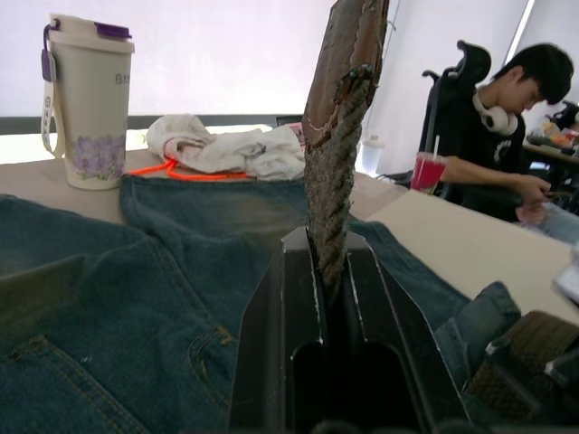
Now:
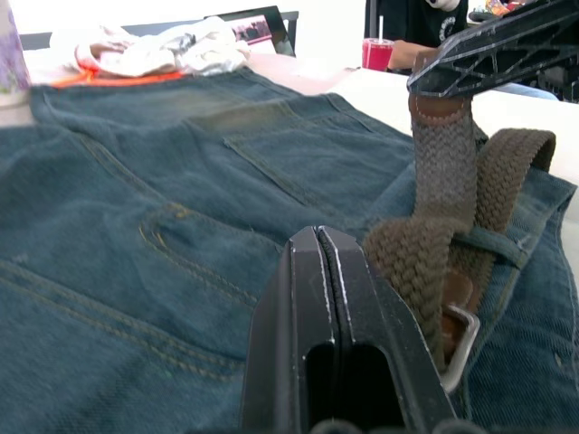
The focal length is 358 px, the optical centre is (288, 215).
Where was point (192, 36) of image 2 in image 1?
[263, 146]
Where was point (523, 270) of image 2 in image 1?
out of view
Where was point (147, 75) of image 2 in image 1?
[218, 173]
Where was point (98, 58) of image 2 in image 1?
[180, 151]
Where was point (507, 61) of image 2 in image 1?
moved
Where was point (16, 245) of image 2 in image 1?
[86, 345]
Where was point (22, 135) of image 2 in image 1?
[109, 231]
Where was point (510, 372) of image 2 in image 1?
out of view
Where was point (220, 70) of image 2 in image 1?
[281, 177]
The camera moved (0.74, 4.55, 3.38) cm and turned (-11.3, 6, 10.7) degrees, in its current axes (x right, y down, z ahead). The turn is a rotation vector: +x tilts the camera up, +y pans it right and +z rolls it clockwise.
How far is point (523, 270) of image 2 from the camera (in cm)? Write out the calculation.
In image 1: out of view, so can't triangulate
Depth ≈ 17.9 cm
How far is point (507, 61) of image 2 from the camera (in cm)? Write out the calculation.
In image 1: it moved, so can't triangulate
Depth ≈ 15.9 cm
